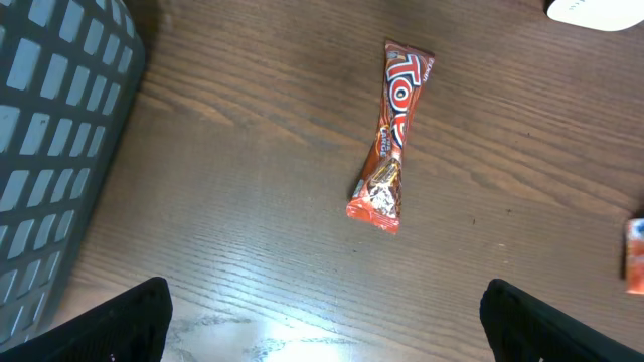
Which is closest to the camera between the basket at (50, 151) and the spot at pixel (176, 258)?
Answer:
The basket at (50, 151).
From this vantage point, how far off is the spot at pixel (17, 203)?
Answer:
About 202 mm.
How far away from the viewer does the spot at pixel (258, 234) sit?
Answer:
About 323 mm.
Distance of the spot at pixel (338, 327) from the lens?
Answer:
About 327 mm.
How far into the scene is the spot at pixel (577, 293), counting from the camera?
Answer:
About 336 mm.
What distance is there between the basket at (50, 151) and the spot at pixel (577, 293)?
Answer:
About 480 mm.
